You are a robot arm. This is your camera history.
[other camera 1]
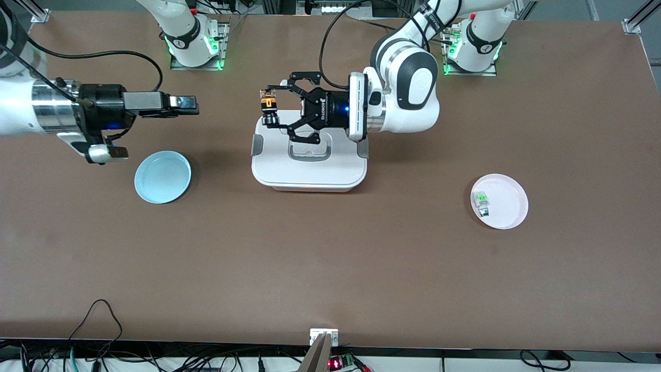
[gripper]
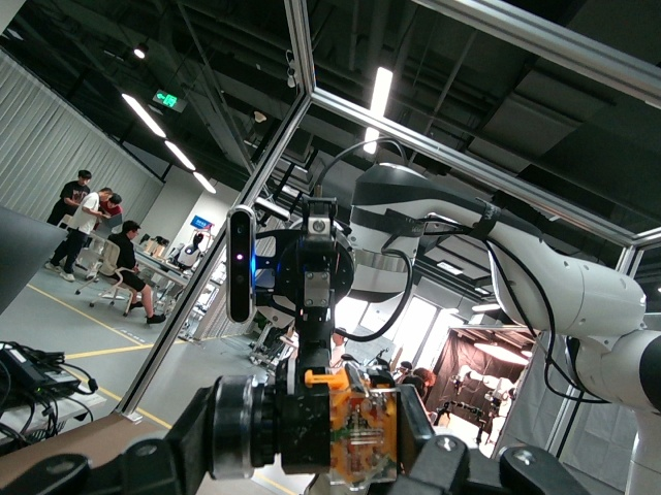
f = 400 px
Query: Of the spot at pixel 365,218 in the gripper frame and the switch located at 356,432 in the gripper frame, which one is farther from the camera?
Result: The more distant is the spot at pixel 365,218 in the gripper frame.
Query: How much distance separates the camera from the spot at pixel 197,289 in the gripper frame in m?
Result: Around 1.192 meters.
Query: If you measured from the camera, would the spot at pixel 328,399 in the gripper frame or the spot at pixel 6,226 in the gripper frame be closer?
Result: The spot at pixel 328,399 in the gripper frame sits closer.
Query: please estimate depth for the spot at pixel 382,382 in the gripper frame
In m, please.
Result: Close to 0.151 meters.
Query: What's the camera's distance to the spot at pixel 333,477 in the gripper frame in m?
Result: Roughly 0.132 meters from the viewpoint.
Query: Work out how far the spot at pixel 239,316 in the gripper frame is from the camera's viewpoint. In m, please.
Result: It's 0.302 meters away.
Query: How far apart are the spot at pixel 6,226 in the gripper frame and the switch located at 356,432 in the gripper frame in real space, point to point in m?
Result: They're about 0.975 meters apart.
